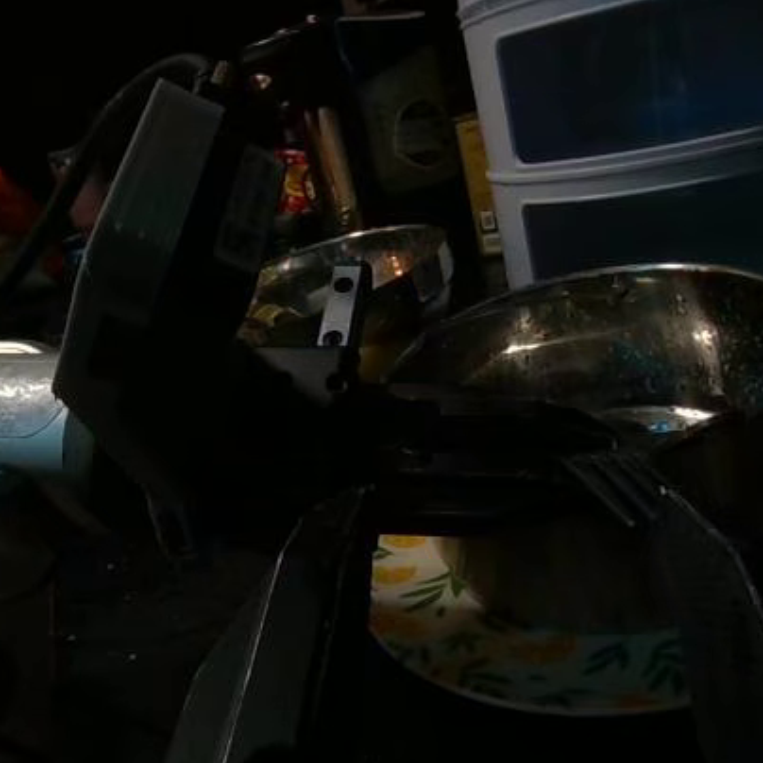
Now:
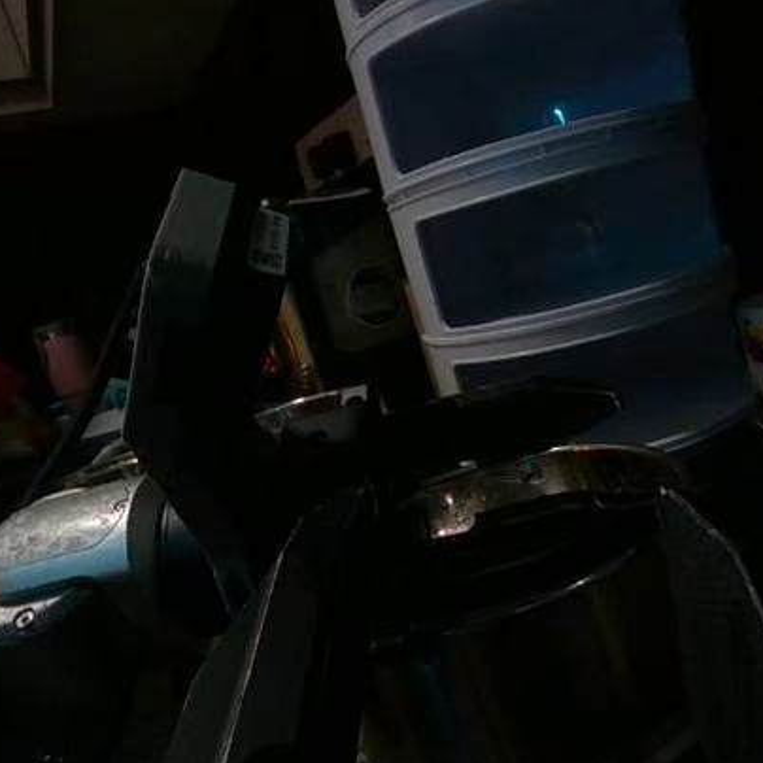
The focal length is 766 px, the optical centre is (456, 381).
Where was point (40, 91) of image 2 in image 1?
out of view
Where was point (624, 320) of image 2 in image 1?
[717, 165]
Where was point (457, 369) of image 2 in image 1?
[526, 209]
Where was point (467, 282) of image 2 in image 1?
[542, 114]
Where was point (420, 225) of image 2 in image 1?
[500, 43]
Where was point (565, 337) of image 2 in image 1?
[650, 180]
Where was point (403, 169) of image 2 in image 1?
out of view
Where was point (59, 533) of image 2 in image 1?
moved
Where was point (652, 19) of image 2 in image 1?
out of view
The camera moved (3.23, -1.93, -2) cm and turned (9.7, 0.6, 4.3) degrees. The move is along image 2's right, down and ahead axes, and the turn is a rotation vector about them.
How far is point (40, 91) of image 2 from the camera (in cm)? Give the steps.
Match in image 1: out of view, so can't triangulate
Depth by eye ≈ 104.4 cm
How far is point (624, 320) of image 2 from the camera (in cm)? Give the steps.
Match in image 1: (717, 165)
Lens distortion: small
Without the rotation = (717, 165) rotated by (-9.7, -0.6, -4.3) degrees = (688, 283)
Disparity in x = 688 − 624 = 64 px
Pixels from centre = 688 − 456 = 232 px
Depth = (focal length × move right − pixels from centre × move ahead) / disparity = (766 × 3.23 − 232 × (-2)) / 64 = (2474.18 − (-464)) / 64 = 2938.18 / 64 = 45.9 cm
